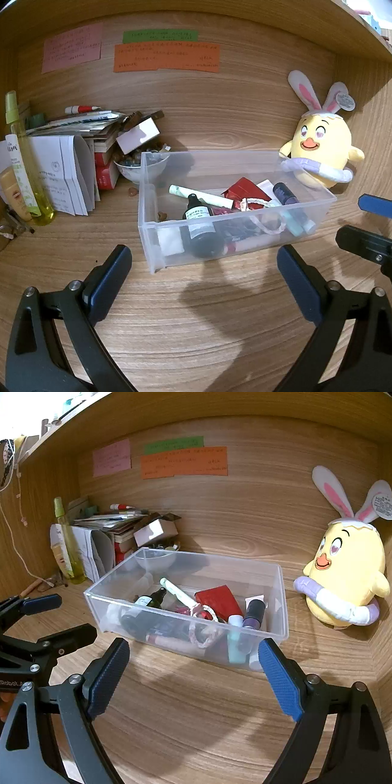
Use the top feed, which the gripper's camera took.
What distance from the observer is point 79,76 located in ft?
0.852

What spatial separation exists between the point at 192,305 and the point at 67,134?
0.260 meters

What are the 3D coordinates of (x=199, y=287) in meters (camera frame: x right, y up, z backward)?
(0.003, -0.099, -0.184)

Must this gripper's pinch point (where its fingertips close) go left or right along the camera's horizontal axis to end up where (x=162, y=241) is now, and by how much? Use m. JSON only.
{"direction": "left", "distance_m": 0.037}

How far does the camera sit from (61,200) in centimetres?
24.1

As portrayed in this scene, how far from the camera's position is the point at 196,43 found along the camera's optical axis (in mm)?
269

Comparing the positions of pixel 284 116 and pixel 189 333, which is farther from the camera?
pixel 284 116

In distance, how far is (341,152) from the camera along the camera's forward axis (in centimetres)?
27.8

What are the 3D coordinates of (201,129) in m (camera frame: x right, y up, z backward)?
(0.011, 0.141, -0.378)

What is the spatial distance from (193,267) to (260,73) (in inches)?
15.34

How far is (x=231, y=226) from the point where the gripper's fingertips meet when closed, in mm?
57

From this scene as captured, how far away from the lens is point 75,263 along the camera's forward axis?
0.189 metres

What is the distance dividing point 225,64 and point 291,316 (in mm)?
425

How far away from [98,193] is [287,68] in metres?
0.471

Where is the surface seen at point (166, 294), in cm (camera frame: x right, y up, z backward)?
(-3.3, -10.3, -17.5)

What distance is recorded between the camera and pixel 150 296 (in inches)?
6.71

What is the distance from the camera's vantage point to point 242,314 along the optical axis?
156 millimetres

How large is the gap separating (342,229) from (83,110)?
421mm

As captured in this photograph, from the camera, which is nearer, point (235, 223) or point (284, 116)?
point (235, 223)

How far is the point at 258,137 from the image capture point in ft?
1.334

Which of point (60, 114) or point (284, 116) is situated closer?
point (60, 114)

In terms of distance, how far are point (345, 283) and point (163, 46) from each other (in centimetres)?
49.3

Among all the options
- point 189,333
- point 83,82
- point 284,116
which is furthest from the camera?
point 284,116

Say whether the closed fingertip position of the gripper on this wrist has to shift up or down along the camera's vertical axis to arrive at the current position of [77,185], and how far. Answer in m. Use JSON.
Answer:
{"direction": "up", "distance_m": 0.049}

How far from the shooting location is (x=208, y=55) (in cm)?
28.5

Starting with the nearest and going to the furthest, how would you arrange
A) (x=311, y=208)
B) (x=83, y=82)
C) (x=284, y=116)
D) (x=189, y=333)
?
(x=189, y=333), (x=311, y=208), (x=83, y=82), (x=284, y=116)

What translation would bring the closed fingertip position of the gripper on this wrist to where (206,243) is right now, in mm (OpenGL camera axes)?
(5, -15, -56)
